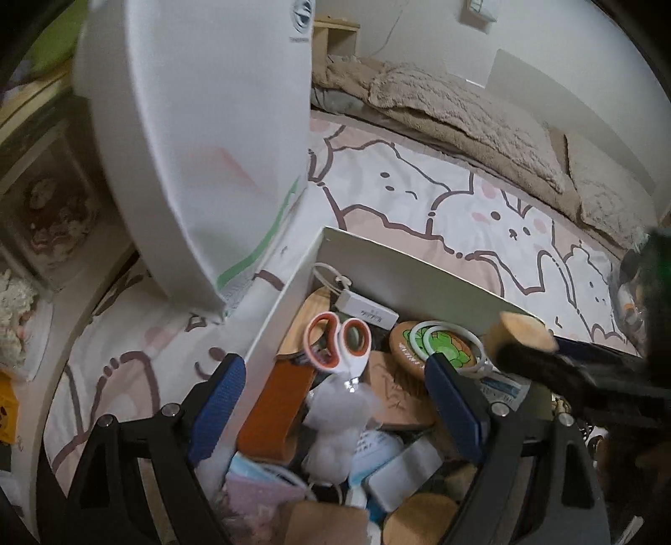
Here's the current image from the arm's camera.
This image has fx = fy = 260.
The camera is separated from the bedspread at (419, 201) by 0.442 metres.
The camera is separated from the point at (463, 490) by 0.142 metres.
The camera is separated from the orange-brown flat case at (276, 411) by 0.192 metres.
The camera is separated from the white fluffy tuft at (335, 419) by 0.167 metres.
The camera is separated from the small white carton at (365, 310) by 0.246 metres.
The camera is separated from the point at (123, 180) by 0.127 metres.
